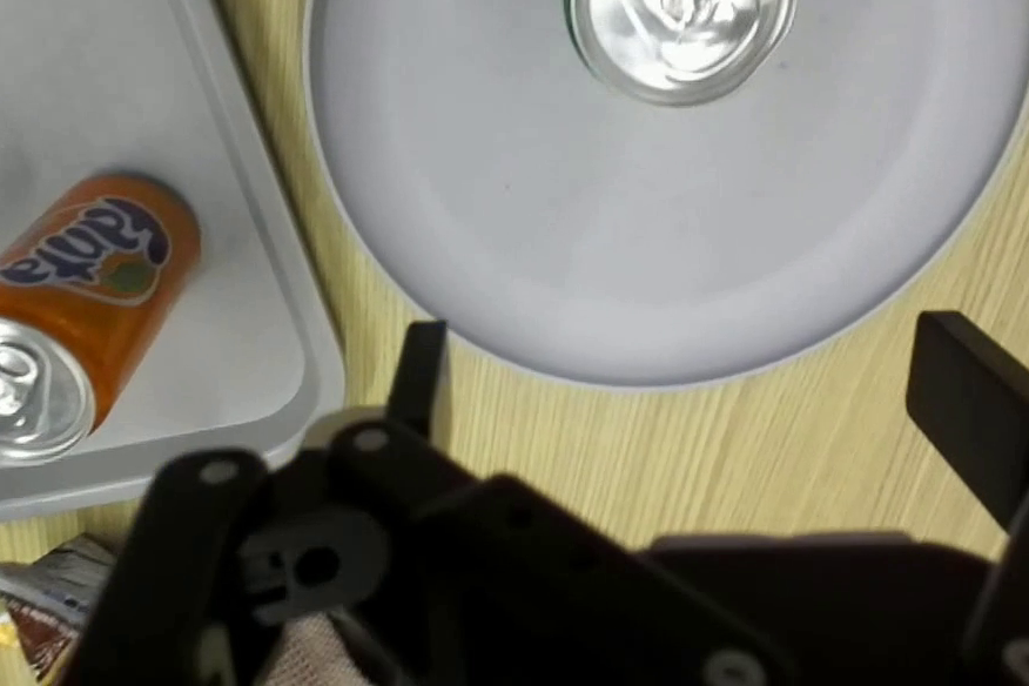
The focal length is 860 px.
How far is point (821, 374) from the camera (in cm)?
39.3
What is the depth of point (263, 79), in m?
0.321
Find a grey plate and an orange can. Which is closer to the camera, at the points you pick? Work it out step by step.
Grey plate: pixel (645, 243), depth ≈ 35.5 cm
Orange can: pixel (28, 349), depth ≈ 24.9 cm
Depths: 24.9 < 35.5
Closer to the camera: orange can
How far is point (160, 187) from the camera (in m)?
0.336
